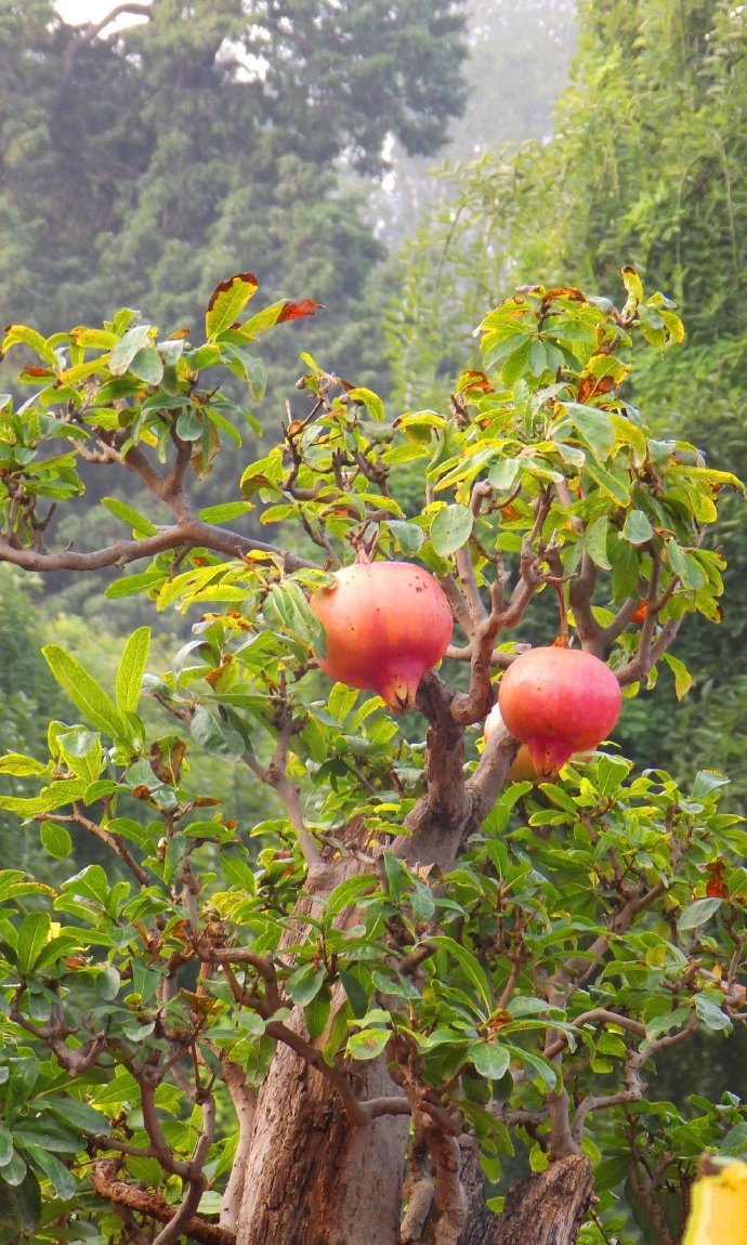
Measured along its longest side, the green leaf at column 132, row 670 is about 6 cm.
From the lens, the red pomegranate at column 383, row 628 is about 128 cm away.
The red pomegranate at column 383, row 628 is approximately 8 cm in width.
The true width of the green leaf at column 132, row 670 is 2 cm.
